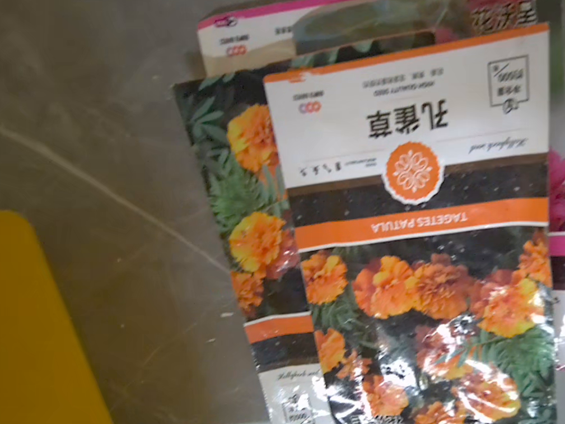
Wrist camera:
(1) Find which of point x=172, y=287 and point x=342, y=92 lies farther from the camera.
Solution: I'd go with point x=172, y=287.
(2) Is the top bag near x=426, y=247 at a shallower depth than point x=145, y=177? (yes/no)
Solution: yes
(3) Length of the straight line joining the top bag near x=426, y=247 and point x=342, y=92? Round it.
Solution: I'd say 7 cm.
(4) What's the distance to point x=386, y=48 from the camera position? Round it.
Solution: Approximately 16 cm.
